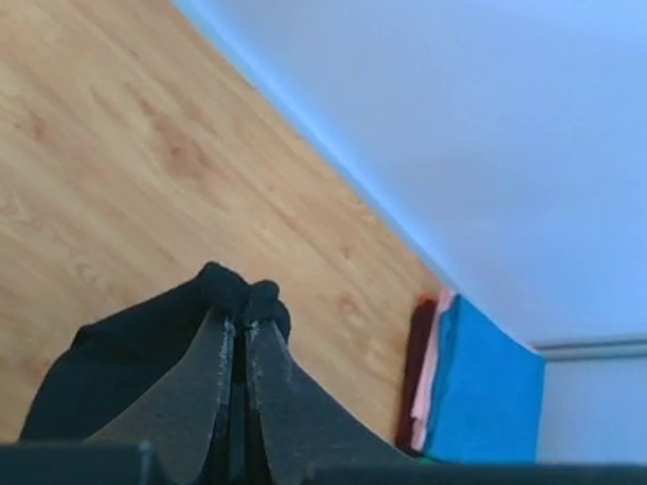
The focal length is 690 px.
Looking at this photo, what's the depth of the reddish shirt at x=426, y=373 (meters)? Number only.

0.947

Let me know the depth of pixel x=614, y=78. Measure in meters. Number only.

0.740

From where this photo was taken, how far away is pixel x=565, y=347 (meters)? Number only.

1.174

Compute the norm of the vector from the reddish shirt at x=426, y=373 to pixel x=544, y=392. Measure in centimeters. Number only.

32.3

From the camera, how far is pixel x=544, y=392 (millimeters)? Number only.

1170

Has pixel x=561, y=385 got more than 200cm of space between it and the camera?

no

